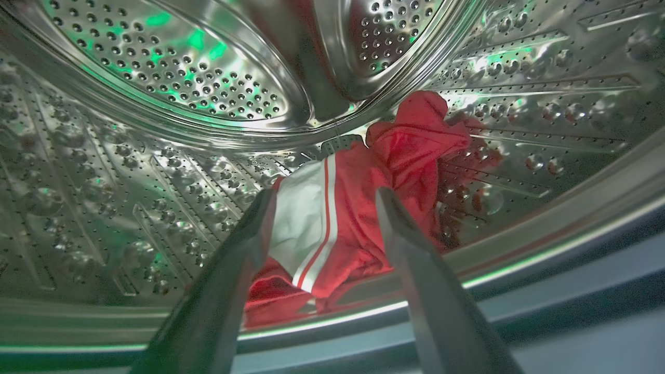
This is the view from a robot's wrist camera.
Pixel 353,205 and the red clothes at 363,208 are 1.0 centimetres apart.
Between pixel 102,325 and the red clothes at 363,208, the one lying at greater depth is the red clothes at 363,208.
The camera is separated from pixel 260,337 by 17.2 centimetres.
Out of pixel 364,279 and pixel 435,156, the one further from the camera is pixel 435,156.
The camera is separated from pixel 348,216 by 22.4 centimetres.
